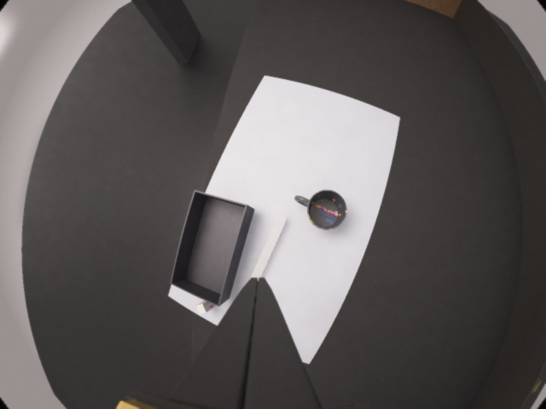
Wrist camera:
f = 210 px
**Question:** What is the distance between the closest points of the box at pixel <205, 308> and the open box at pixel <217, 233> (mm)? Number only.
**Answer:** 14

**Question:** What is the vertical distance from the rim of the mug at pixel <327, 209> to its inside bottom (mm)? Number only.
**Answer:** 55

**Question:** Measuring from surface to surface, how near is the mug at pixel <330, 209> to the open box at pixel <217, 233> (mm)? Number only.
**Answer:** 84

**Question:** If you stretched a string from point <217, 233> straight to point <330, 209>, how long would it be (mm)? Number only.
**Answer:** 241

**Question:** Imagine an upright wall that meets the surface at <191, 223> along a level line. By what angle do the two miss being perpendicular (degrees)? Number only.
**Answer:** 90

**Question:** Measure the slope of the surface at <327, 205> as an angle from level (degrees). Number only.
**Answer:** 1

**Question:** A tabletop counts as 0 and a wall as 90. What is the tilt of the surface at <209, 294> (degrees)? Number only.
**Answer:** 89

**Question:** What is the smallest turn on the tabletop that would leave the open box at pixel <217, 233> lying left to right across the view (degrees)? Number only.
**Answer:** 74

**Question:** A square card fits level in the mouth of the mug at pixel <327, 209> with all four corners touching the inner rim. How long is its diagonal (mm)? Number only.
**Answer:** 67

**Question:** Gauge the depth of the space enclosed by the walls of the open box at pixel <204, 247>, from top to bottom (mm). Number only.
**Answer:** 58

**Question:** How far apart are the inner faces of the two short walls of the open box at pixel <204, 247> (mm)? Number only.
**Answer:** 196

